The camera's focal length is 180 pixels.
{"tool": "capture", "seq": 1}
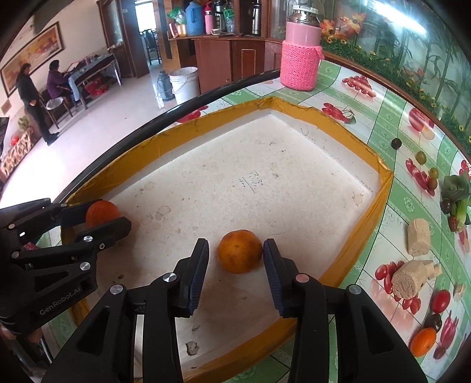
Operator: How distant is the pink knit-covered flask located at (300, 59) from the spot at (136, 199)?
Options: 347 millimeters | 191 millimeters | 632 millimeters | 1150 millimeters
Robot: 347 millimeters
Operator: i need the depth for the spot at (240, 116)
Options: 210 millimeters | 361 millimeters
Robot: 210 millimeters
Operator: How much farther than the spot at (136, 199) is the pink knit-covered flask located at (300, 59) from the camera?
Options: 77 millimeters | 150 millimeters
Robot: 77 millimeters
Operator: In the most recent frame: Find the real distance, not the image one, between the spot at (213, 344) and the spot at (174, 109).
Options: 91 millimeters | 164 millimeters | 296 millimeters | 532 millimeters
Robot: 296 millimeters
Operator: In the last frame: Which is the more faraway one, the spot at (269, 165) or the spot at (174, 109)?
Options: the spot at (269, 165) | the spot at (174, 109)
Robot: the spot at (174, 109)
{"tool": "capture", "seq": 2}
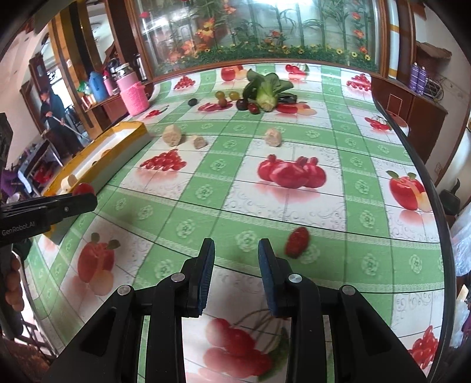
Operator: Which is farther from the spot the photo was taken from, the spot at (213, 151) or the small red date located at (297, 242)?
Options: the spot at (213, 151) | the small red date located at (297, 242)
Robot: the spot at (213, 151)
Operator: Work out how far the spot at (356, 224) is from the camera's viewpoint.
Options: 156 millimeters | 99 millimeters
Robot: 156 millimeters
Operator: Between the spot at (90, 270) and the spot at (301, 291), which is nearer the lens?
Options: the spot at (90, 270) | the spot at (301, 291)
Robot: the spot at (301, 291)
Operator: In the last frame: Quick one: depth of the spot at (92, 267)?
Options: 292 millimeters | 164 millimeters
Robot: 164 millimeters
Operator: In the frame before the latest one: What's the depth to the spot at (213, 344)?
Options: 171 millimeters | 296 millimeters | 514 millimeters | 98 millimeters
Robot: 98 millimeters
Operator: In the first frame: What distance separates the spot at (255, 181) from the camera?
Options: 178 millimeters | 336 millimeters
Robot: 178 millimeters
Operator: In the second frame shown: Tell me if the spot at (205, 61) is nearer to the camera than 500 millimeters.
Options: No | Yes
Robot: No
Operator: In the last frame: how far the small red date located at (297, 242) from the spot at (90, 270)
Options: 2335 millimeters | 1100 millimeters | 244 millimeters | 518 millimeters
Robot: 244 millimeters
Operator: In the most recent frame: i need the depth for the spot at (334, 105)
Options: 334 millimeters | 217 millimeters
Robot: 334 millimeters
